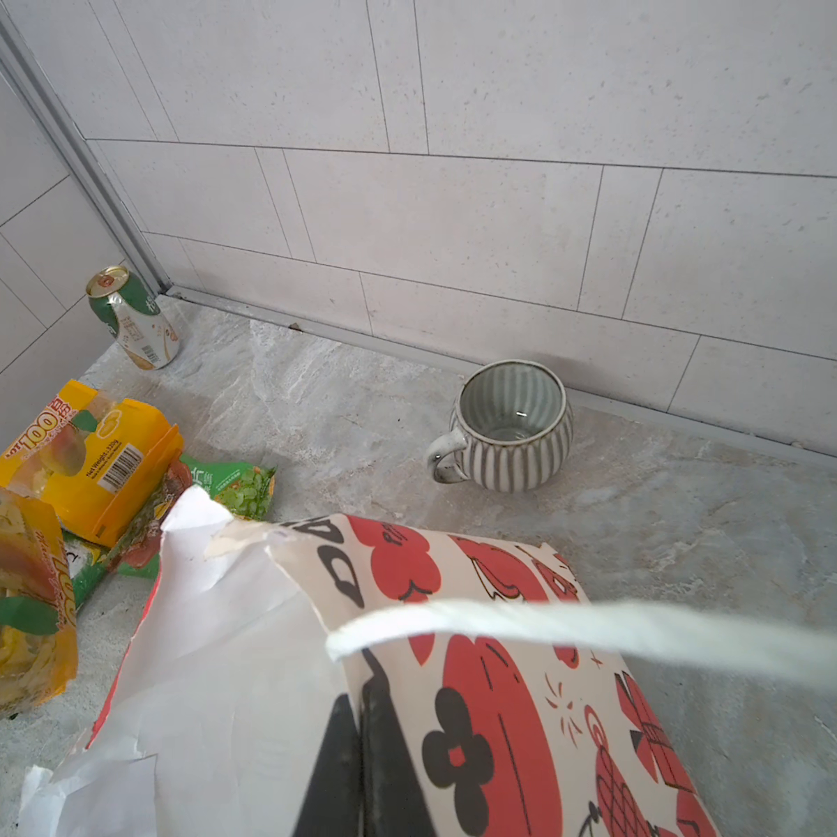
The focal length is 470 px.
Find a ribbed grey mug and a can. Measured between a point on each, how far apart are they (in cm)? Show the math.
Ribbed grey mug: pixel (504, 455), depth ≈ 36.7 cm
Can: pixel (123, 303), depth ≈ 54.8 cm
Difference across the image ≈ 42.3 cm
Depth difference = 54.8 - 36.7 = 18.1 cm
Distance = sqrt(difference across the image^2 + depth difference^2) = sqrt(42.3^2 + 18.1^2) = 46.0 cm
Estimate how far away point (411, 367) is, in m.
0.531
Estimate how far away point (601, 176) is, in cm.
33.7
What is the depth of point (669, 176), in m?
0.316
